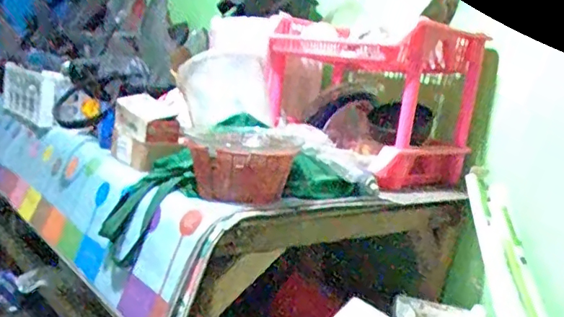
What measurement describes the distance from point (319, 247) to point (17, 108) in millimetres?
1070

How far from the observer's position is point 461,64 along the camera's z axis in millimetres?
1217

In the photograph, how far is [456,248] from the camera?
4.204 feet

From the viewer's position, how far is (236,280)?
874 mm

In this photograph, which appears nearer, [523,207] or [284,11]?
[523,207]

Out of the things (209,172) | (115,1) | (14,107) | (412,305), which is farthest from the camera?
(115,1)

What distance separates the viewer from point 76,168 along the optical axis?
1.199 metres

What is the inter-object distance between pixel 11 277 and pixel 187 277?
2.502 ft

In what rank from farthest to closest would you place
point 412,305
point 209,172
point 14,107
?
point 14,107, point 412,305, point 209,172

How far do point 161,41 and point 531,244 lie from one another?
1.460m

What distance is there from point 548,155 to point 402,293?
1.428 ft

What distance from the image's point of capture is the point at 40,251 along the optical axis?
52.69 inches

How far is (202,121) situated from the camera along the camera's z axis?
1.184m

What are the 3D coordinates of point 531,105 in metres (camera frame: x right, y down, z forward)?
(0.548, -0.116, 1.172)

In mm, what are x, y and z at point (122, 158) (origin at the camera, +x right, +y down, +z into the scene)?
(-341, 1, 1146)

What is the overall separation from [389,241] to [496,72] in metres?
0.462

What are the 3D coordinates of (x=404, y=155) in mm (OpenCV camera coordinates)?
(254, -7, 1109)

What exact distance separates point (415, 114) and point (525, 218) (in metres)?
0.355

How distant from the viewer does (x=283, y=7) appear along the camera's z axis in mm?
1414

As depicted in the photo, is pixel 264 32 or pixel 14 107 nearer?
pixel 264 32

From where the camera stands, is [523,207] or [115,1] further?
[115,1]

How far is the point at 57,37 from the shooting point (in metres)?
1.746

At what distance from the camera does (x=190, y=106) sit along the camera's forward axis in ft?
3.763
